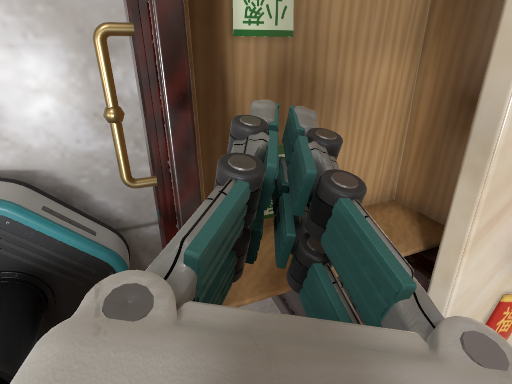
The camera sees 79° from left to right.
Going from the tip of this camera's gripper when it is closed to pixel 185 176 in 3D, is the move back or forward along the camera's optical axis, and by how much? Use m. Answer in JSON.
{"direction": "forward", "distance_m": 0.053}

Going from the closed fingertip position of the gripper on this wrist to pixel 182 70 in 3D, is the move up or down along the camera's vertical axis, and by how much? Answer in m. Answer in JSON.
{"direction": "up", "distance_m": 0.056}

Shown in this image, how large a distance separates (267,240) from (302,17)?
263 mm

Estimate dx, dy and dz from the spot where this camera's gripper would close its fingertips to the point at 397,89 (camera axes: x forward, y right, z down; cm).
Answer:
(27.9, 18.6, -12.8)

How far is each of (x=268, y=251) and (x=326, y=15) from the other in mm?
280

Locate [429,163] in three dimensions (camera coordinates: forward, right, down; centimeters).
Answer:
(43.5, 24.3, -4.0)

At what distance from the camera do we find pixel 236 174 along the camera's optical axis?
0.292 feet

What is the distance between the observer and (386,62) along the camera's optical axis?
404mm

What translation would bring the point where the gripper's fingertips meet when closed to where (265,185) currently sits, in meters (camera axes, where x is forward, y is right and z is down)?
(-0.045, -0.006, 0.011)

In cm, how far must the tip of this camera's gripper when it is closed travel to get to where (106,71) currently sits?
16.3

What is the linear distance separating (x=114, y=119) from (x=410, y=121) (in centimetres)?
39.9

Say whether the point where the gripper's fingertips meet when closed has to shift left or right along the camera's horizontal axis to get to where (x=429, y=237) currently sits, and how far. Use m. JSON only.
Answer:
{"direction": "right", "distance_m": 0.214}

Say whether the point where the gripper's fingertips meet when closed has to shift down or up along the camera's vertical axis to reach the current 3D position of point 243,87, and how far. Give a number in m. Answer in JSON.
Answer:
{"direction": "up", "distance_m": 0.103}

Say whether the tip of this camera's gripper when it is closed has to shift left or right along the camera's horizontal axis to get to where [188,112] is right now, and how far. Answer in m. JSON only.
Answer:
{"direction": "left", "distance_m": 0.050}

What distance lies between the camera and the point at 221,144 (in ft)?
1.180

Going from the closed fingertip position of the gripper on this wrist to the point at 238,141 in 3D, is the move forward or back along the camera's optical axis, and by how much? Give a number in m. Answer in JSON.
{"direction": "back", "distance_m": 0.030}

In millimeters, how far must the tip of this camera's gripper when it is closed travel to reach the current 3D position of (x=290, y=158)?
21

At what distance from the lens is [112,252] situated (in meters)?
0.808

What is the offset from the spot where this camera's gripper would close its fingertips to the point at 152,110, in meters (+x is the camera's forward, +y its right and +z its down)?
(0.059, -0.078, -0.041)

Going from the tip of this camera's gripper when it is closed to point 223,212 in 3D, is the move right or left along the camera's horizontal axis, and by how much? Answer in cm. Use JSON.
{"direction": "left", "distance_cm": 1.7}
